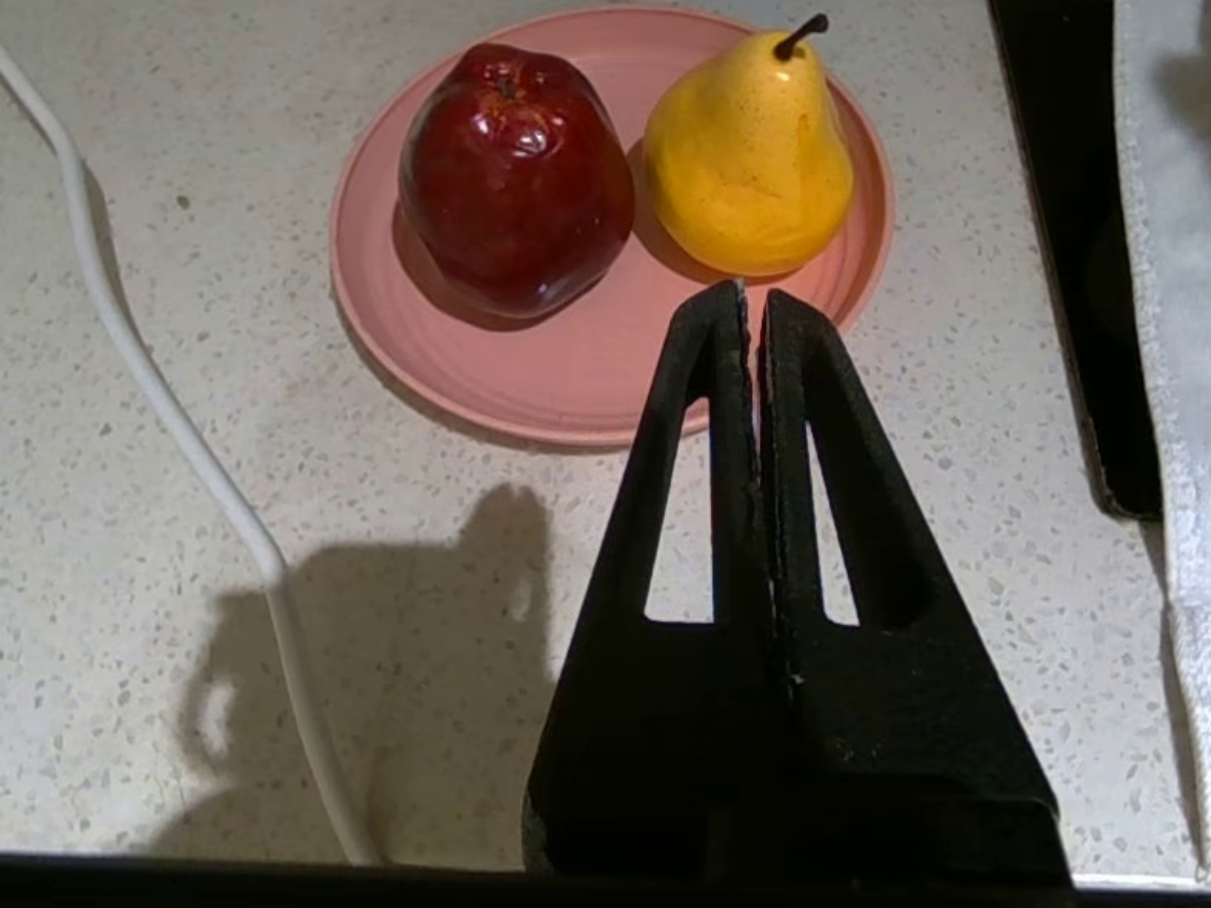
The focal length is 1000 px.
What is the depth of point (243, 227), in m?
0.38
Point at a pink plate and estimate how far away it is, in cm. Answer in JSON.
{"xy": [519, 370], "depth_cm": 33.1}
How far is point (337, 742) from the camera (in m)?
0.28
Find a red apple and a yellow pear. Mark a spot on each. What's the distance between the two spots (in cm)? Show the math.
Red apple: at (516, 179), depth ≈ 28.3 cm
Yellow pear: at (747, 162), depth ≈ 29.8 cm
Offset in the image plane ≈ 6.7 cm
Depth offset = 29.8 - 28.3 = 1.5 cm
Straight-line distance = √(offset in the image plane² + depth offset²) = √(6.7² + 1.5²) = 6.9 cm
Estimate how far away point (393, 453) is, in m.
0.32
